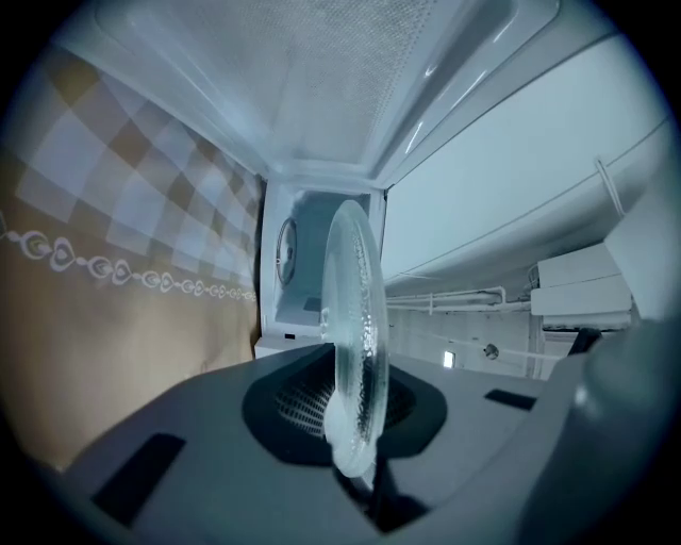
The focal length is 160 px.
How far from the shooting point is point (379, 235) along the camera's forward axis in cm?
29.6

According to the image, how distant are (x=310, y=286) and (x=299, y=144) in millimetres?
452

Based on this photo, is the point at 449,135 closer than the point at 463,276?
Yes

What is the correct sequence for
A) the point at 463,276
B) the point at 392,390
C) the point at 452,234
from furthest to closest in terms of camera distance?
1. the point at 463,276
2. the point at 452,234
3. the point at 392,390

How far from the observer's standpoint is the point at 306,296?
19.93 inches

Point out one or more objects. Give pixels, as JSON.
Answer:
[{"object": "plate", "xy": [356, 302]}]

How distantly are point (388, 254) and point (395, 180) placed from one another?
161.5cm

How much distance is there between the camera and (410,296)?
10.811 ft

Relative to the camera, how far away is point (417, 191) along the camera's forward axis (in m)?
0.748

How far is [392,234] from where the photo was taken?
4.196 feet

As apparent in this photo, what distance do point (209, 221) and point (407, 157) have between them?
0.248 metres

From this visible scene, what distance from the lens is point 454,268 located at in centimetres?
201.8

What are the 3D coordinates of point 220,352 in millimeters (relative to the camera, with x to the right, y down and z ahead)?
(-181, 126, 197)

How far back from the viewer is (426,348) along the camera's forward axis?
3.481 meters

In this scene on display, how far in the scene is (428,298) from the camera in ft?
8.618

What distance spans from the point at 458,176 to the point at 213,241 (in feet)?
2.990

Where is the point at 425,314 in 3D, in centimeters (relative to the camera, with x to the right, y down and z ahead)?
(223.0, 115.3, 383.8)

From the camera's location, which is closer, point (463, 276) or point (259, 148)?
point (259, 148)
